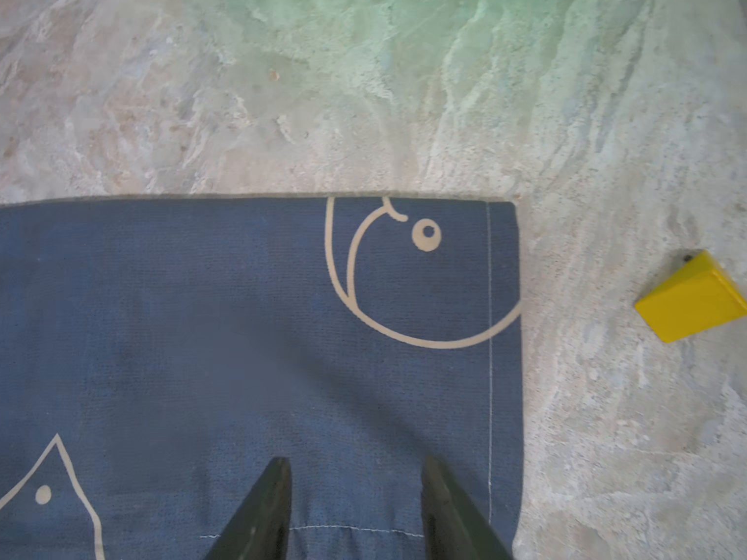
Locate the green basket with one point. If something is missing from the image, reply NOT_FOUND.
NOT_FOUND
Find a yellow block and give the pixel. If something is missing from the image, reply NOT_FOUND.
(x=692, y=297)
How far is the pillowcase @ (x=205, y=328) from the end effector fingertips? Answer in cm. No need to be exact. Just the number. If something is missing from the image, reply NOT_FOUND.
18
